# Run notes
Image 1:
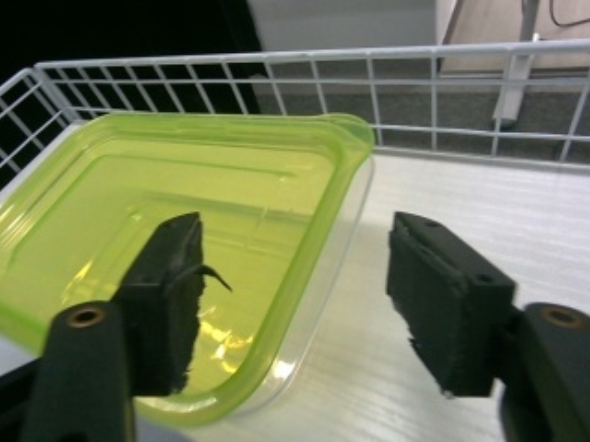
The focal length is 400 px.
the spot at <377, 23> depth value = 158.7 cm
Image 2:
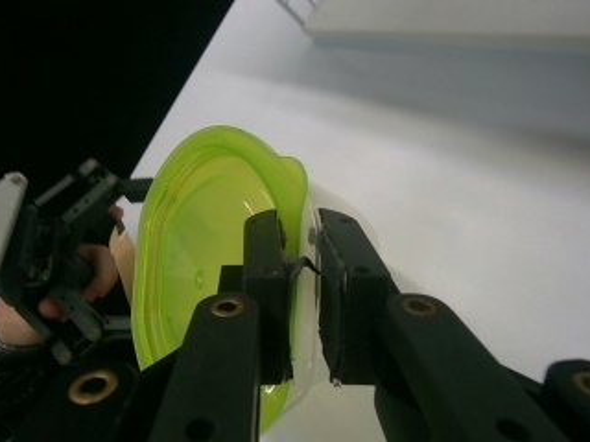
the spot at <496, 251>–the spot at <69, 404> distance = 16.3 cm
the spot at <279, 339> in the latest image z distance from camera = 8.3 cm
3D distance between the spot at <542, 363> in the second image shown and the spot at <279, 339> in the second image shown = 11.2 cm
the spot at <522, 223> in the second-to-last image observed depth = 15.7 cm
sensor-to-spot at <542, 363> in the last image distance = 14.6 cm
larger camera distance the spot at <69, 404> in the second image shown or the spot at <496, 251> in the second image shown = the spot at <496, 251> in the second image shown
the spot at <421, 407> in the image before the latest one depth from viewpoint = 12.6 cm
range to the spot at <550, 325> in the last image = 14.8 cm
